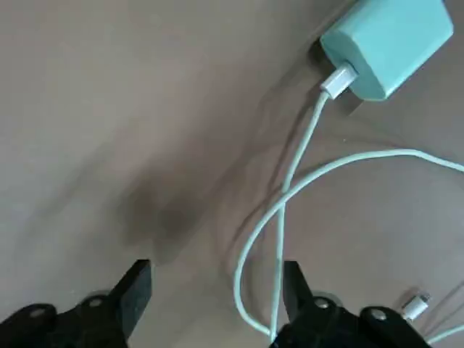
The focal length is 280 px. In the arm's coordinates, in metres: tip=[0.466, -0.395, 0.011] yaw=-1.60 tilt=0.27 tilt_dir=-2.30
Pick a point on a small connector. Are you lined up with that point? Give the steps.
Small connector: pixel (415, 304)
Going straight down, the gripper lands at: (214, 254)
Offset right in the picture ≈ 0.154 m
Offset up in the picture ≈ -0.064 m
Picture right, in the arm's axes = (cos(yaw), sin(yaw)) = (cos(-1.60), sin(-1.60)) = (-0.029, -1.000)
Picture up, in the arm's axes = (-sin(yaw), cos(yaw)) = (1.000, -0.029)
Move = offset right · picture right + offset up · picture up = 0.154 · (-0.029, -1.000) + (-0.064) · (1.000, -0.029) = (-0.068, -0.152) m
New position = tip + move = (0.466, -0.395) + (-0.068, -0.152) = (0.398, -0.547) m
Length of the move = √((-0.068)² + (-0.152)²) = 0.167 m
Lined up (within 0.02 m)? 0.167 ≥ 0.02, so no
